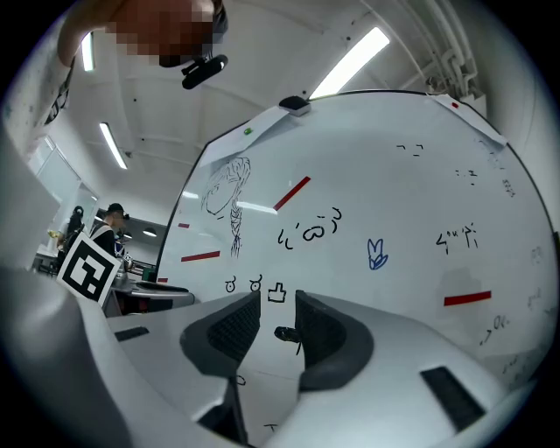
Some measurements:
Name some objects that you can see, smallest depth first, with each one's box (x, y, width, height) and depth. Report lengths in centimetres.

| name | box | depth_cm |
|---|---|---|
| black whiteboard eraser | [279, 96, 33, 20] | 30.2 |
| white paper sheet | [200, 106, 89, 60] | 38.5 |

